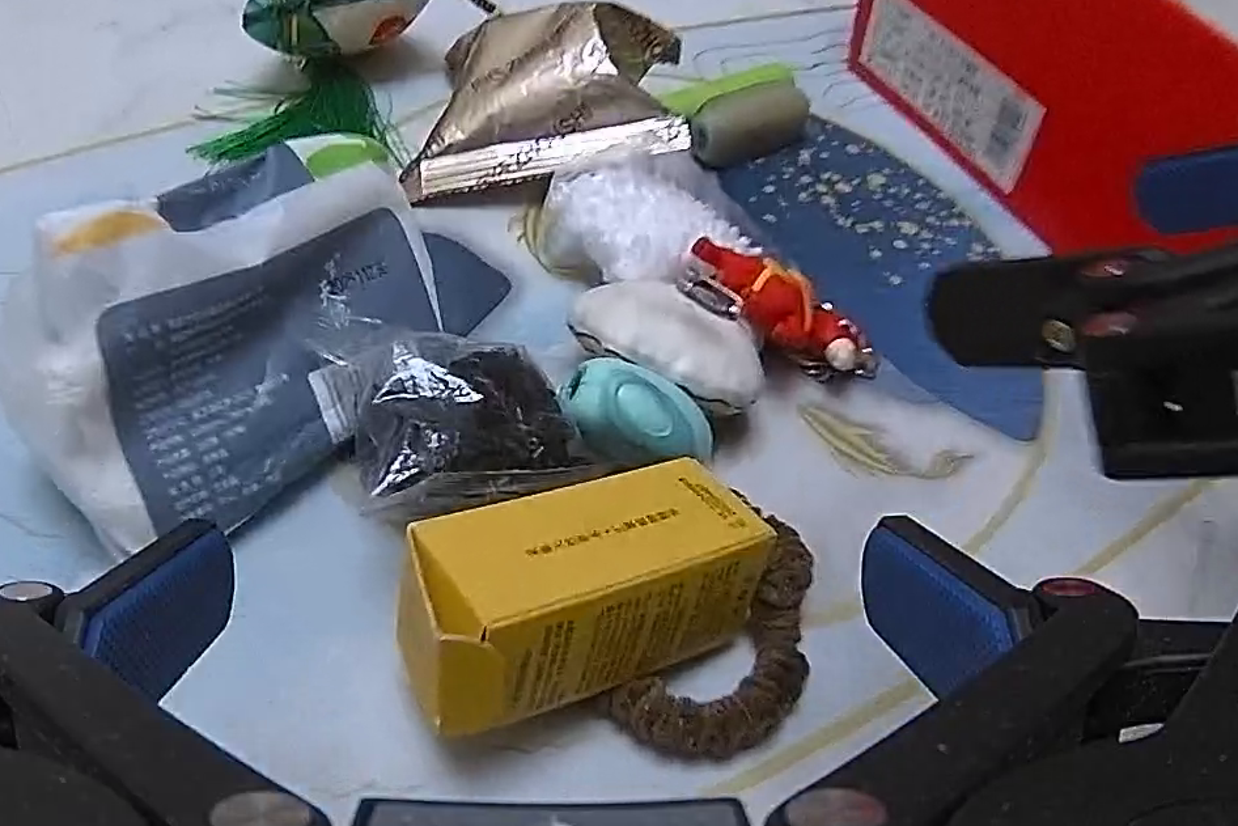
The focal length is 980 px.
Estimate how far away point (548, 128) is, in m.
0.322
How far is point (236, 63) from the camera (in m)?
0.390
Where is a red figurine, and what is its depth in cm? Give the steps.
Pixel: (767, 292)
Endpoints: (706, 238), (854, 372)
Span in pixels = sqrt((854 - 706)^2 + (372 - 238)^2) = 200 px
True span ≈ 5.6 cm
Distance = focal length * true span / span in pixels = 980 * 5.6 / 200 = 27.4 cm
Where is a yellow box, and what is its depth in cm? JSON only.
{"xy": [548, 600], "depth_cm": 16.8}
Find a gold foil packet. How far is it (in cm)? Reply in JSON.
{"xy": [548, 92], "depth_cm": 32.0}
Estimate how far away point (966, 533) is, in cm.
23.9
